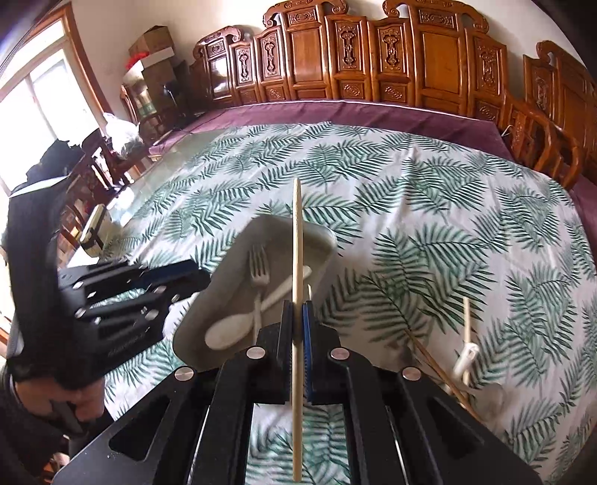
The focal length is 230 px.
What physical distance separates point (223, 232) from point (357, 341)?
10.86 inches

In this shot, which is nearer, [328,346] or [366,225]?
[328,346]

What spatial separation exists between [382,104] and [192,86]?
5.040ft

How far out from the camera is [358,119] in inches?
31.72

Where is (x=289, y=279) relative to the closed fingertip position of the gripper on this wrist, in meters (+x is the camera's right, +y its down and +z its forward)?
(-0.011, -0.002, 0.158)

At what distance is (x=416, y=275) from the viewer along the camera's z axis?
260 mm

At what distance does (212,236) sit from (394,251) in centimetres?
29.5

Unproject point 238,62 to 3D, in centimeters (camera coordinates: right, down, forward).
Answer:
(-39.7, -127.7, 112.1)

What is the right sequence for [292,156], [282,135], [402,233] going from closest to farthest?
[402,233]
[292,156]
[282,135]

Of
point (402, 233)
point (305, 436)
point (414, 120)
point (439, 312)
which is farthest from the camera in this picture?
point (414, 120)

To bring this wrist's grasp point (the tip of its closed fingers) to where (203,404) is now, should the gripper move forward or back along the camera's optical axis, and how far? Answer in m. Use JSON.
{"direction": "back", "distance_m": 0.064}

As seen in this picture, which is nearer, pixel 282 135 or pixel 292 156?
pixel 292 156

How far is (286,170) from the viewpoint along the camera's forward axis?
456 mm

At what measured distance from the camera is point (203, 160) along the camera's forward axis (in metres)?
0.60

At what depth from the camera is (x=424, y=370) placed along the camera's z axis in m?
0.19

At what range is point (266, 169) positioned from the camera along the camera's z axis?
1.554 ft

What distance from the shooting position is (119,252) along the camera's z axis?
435 mm

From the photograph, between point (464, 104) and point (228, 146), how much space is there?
3.502 feet

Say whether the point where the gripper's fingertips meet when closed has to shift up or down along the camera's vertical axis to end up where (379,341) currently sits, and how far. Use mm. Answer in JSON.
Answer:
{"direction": "down", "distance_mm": 61}

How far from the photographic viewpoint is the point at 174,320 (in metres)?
0.29

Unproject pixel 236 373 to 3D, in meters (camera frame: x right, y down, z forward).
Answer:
(-0.021, 0.042, 0.069)

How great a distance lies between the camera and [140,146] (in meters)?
1.35

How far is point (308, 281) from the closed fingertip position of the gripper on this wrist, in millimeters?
153

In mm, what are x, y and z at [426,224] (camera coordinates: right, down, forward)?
(192, -41, 302)

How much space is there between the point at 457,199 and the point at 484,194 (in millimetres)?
76

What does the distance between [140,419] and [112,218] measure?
767 millimetres
